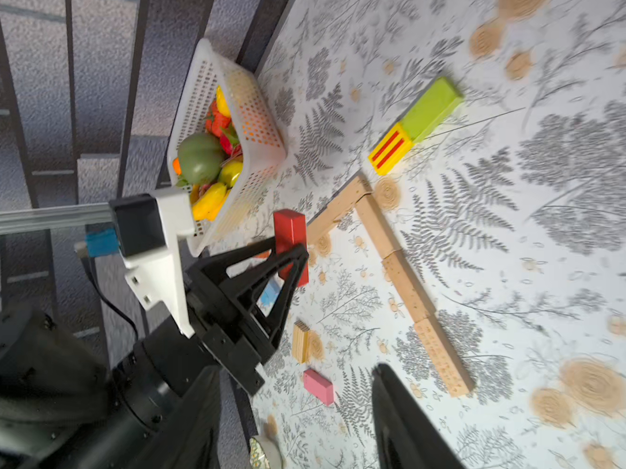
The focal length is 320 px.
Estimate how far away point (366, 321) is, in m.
0.438
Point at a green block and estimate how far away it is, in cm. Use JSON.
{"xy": [440, 99], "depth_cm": 31.0}
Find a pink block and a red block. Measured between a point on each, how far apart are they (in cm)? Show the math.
Pink block: at (317, 385), depth ≈ 52.3 cm
Red block: at (289, 223), depth ≈ 26.9 cm
Difference across the image ≈ 27.0 cm
Depth difference = 52.3 − 26.9 = 25.4 cm
Straight-line distance = √(difference across the image² + depth difference²) = √(27.0² + 25.4²) = 37.1 cm
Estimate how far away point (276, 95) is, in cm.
55.8
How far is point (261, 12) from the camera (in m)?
0.571
